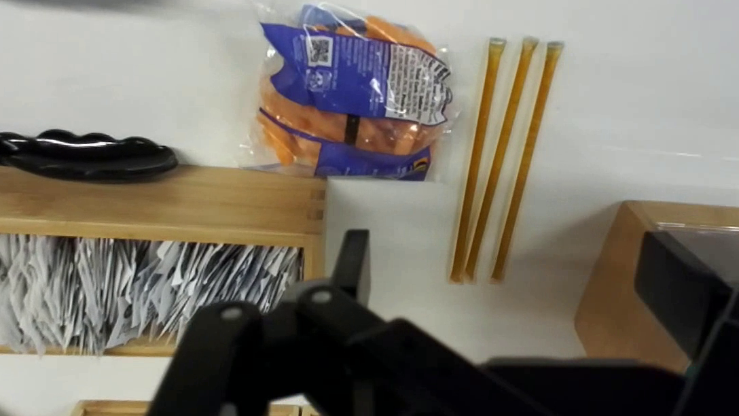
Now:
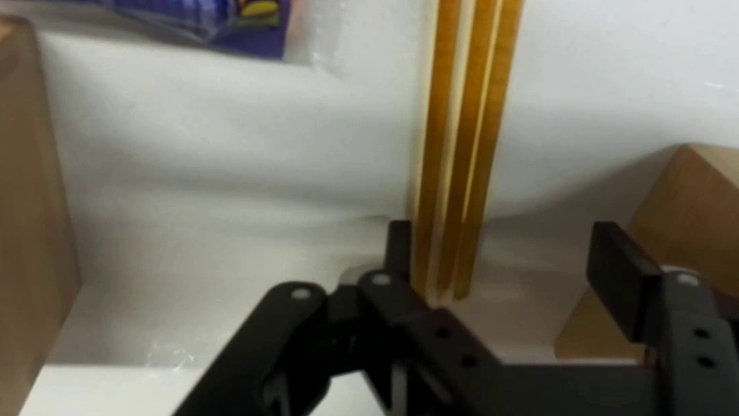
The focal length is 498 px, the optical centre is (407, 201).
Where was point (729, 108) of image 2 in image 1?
[642, 186]
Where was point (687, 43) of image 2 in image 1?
[610, 159]
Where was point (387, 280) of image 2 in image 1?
on the gripper
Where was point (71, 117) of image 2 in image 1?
[334, 208]
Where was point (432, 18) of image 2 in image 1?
[486, 159]
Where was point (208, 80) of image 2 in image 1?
[391, 190]
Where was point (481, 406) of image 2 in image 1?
on the gripper
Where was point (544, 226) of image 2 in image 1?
[553, 249]
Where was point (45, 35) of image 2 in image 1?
[331, 178]
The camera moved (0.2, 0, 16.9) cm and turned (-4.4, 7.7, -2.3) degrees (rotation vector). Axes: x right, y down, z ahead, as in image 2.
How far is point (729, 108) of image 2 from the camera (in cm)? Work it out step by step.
Match in image 1: (642, 186)
Lens distortion: small
Corrected for the turn = (642, 186) rotated by (4.4, -7.7, 2.3) degrees = (567, 157)
Shift in x = 567 - 729 = -162 px
Pixels from centre = 567 - 407 = 160 px
Depth = (focal length * move right - pixels from centre * move ahead) / shift = (498 * 0.2 - 160 * 16.9) / (-162) = (99.6 - 2704) / (-162) = -2604.4 / (-162) = 16.1 cm
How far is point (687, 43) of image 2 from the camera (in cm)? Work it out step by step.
Match in image 1: (610, 159)
Lens distortion: small
Corrected for the turn = (610, 159) rotated by (4.4, -7.7, 2.3) degrees = (539, 129)
Shift in x = 539 - 687 = -148 px
Pixels from centre = 539 - 407 = 132 px
Depth = (focal length * move right - pixels from centre * move ahead) / shift = (498 * 0.2 - 132 * 16.9) / (-148) = (99.6 - 2230.8) / (-148) = -2131.2 / (-148) = 14.4 cm
